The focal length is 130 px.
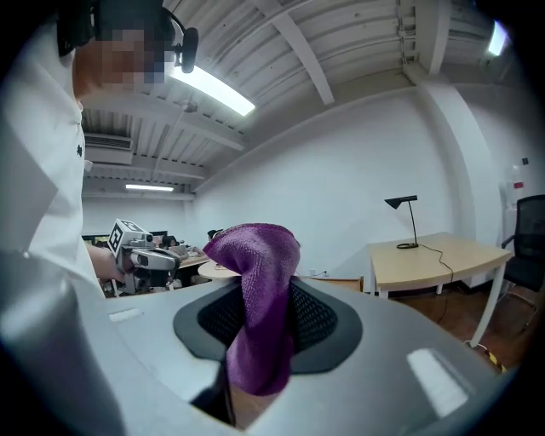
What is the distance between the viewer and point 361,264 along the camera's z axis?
1272mm

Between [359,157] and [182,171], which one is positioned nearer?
[359,157]

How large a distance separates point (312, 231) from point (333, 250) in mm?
366

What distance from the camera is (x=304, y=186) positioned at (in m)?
1.71

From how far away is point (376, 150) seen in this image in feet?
3.72

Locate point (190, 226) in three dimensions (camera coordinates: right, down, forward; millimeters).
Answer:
(-3036, 435, 4223)

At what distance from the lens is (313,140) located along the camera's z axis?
5.222ft

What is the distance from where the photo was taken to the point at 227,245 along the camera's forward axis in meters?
0.10

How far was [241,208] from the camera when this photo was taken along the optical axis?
2.49 meters

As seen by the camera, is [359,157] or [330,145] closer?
[359,157]

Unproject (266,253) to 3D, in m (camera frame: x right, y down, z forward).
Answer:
(-0.004, 0.028, 0.089)

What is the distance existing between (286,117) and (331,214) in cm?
156.2

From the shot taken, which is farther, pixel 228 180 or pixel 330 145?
pixel 228 180

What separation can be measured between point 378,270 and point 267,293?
0.89 meters

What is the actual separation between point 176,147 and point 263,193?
205.8 centimetres

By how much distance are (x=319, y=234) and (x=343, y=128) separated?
142.5cm

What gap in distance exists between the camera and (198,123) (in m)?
1.44

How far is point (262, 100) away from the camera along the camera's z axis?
1460mm

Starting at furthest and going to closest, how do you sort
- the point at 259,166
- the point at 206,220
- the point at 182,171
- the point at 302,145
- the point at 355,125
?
the point at 206,220
the point at 182,171
the point at 259,166
the point at 302,145
the point at 355,125

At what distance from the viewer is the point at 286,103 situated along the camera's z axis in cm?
156.8

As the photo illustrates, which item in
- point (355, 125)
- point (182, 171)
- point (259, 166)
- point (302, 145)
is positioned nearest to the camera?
point (355, 125)

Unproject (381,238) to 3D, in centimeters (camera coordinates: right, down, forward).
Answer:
(119.9, 26.2, 114.7)

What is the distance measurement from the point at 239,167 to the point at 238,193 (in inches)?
21.76
